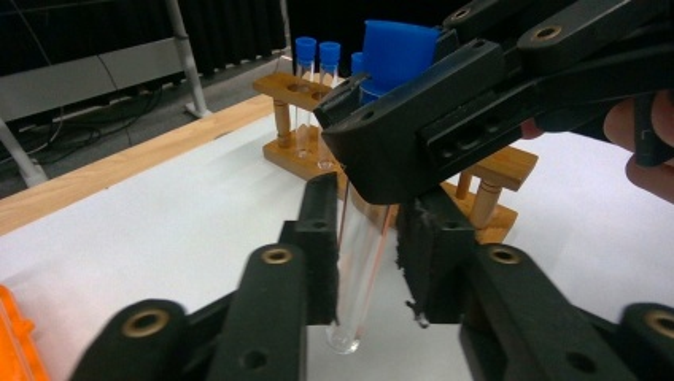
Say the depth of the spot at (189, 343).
~6.0 cm.
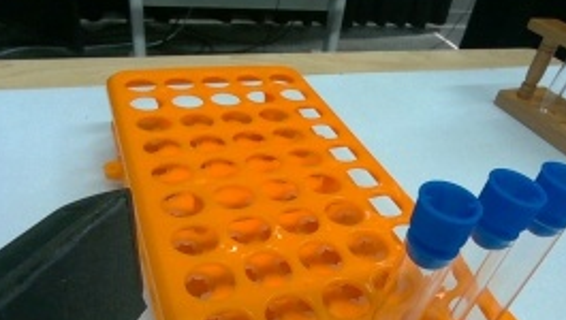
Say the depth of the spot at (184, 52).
~195.2 cm.
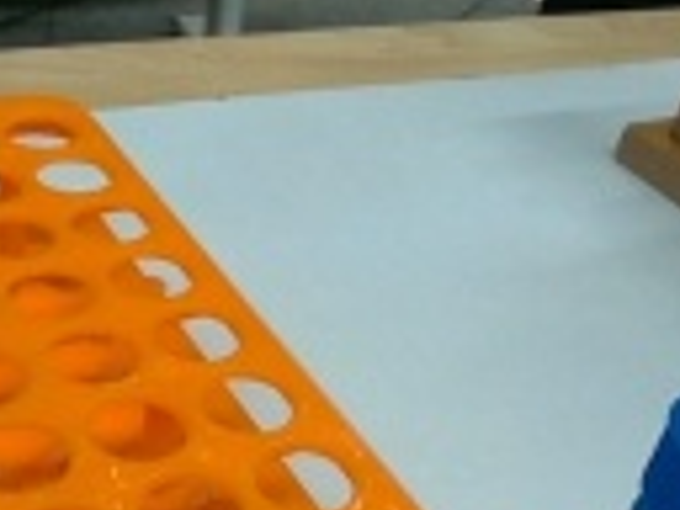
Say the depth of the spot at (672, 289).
~38.5 cm.
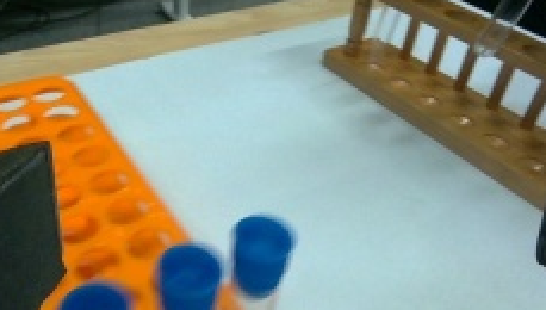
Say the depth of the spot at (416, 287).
~27.9 cm.
